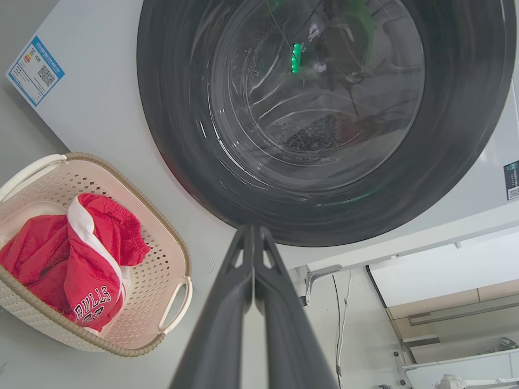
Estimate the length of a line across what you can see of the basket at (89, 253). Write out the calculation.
Actual span ~ 22.3 cm
Edges: (29, 324), (141, 194)
Apparent span = sqrt((141 - 29)**2 + (324 - 194)**2) = 172 px
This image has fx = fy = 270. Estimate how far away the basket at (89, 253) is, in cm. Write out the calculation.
Depth = focal length * actual span / apparent span = 270 * 22.3 / 172 = 35.0 cm
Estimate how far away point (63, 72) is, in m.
0.411
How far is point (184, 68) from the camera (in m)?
0.353
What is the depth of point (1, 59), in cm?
45.9
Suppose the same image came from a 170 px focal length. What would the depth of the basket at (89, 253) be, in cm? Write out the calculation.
Depth = focal length * actual span / apparent span = 170 * 22.3 / 172 = 22.0 cm
